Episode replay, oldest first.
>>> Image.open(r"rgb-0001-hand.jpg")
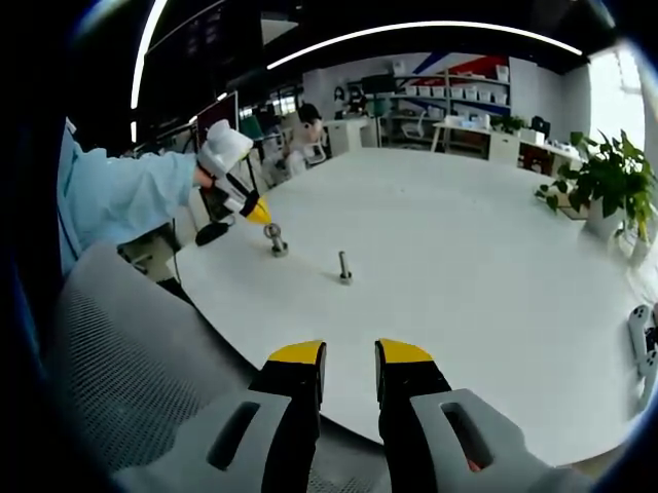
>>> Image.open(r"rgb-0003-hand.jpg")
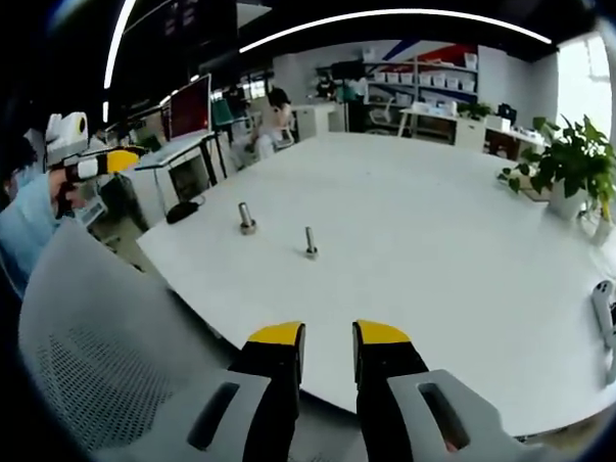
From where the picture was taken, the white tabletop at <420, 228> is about 0.397 metres away.
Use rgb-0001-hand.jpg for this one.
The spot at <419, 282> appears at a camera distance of 0.334 metres.
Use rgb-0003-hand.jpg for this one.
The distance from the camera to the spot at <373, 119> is 4.006 metres.
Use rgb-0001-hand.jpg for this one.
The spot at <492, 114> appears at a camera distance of 3.332 metres.
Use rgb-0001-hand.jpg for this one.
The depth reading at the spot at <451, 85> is 3.563 metres.
